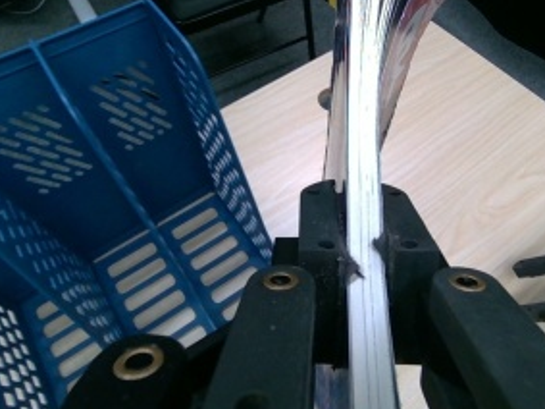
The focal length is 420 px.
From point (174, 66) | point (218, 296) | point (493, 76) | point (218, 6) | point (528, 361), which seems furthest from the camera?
point (218, 6)

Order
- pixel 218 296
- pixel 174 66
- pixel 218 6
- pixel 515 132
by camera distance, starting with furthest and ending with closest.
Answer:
pixel 218 6
pixel 515 132
pixel 218 296
pixel 174 66

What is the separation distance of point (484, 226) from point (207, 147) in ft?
1.13

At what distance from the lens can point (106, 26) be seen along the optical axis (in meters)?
0.32

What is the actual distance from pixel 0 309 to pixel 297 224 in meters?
0.32

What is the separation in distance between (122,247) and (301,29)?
4.526 feet

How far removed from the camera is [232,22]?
169.2 centimetres

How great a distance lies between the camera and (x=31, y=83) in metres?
0.32

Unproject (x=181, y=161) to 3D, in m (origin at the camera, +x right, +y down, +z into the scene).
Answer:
(-0.098, -0.048, 0.473)

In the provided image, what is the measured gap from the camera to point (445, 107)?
23.30 inches

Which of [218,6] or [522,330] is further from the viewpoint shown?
[218,6]

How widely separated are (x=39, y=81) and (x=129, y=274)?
9.77 inches

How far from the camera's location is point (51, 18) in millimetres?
1853

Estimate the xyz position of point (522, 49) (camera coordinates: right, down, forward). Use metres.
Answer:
(0.882, -0.548, 1.375)

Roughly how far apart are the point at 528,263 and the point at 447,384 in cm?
43.5

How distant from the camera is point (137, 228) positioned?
517 mm

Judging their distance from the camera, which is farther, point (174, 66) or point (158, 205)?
point (158, 205)

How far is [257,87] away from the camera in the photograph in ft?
4.92

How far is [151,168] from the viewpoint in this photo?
1.502ft

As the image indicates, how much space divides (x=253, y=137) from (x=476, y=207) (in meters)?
0.31

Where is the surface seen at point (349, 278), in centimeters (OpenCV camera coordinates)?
(1.5, 1.4, 7.9)

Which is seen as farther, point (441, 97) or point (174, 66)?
point (441, 97)

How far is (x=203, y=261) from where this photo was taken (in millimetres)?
504
